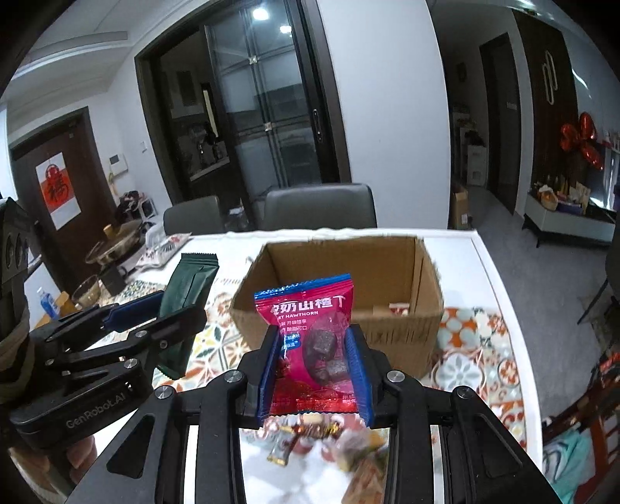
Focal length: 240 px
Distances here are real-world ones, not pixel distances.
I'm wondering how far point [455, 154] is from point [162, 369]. 385.2cm
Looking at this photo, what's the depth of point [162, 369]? 11.7cm
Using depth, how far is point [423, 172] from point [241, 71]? 131.9cm
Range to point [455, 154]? 279.2cm
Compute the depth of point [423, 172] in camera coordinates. 116.8cm
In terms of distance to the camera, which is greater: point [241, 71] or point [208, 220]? Point [241, 71]
